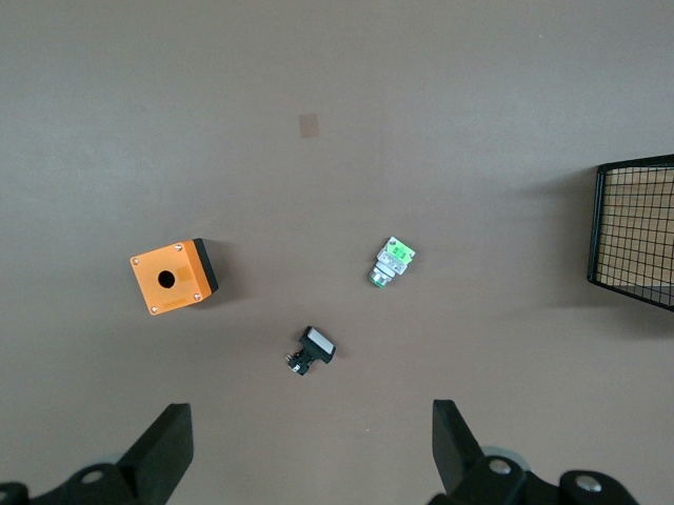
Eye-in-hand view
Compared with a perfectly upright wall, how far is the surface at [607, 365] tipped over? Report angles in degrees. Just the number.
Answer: 90
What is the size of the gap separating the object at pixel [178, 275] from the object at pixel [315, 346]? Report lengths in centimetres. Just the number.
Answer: 12.7
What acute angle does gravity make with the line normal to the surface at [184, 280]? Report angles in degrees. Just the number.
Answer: 1
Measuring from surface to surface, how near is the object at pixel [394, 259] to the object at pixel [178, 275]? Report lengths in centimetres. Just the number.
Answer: 19.9
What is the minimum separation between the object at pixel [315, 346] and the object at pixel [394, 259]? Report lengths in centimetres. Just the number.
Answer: 10.0
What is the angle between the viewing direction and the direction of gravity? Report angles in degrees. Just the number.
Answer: 8
